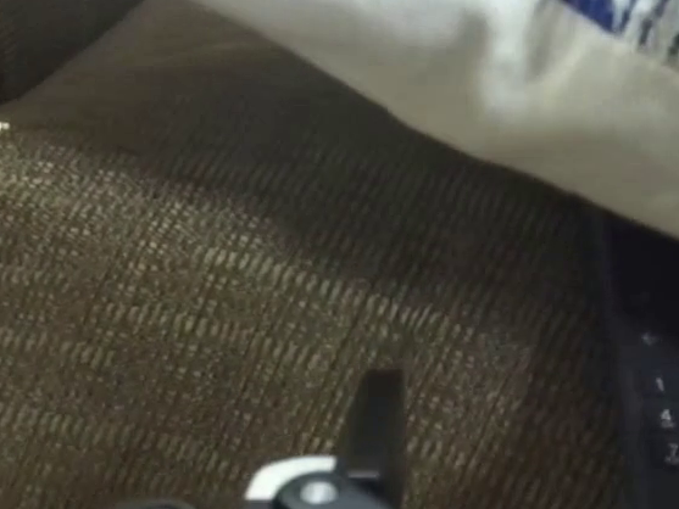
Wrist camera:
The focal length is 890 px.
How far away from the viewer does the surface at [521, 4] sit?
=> 16.9 centimeters.
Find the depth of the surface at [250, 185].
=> Approximately 27.6 centimeters.
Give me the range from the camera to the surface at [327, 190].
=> Approximately 27.2 centimeters.
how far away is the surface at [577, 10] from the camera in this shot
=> Maybe 16.2 centimeters.
